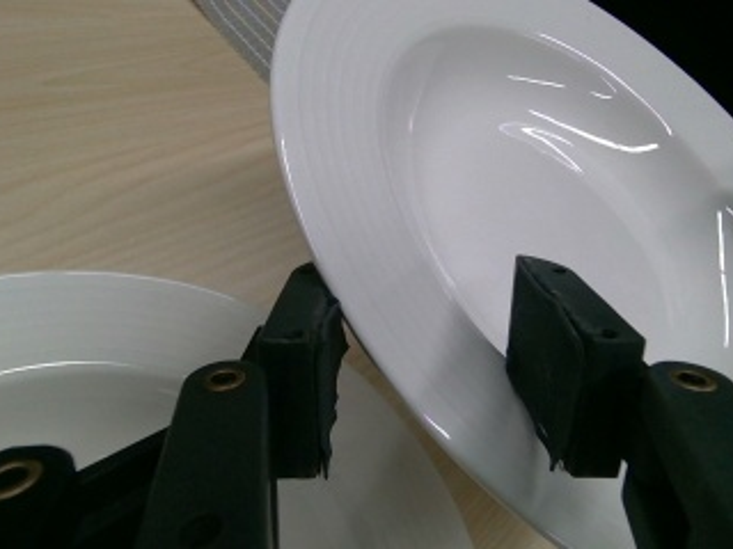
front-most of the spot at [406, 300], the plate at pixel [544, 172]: the spot at [406, 300]
